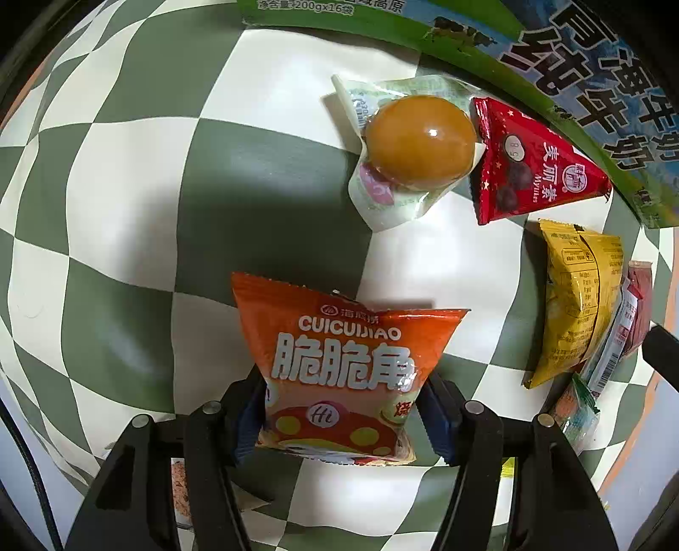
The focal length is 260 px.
What is the distance between the camera and the spot at pixel [231, 423]? Answer in mm.
64 mm

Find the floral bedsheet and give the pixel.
no floral bedsheet visible

Where in the image do you see the packaged brown egg, and how far from the camera (in mm)?
[418, 140], 69 mm

Give an estimate of the distance between the spot at pixel [317, 388] and the spot at pixel [253, 392]. Answer in mm.
23 mm

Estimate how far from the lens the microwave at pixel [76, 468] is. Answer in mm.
not visible

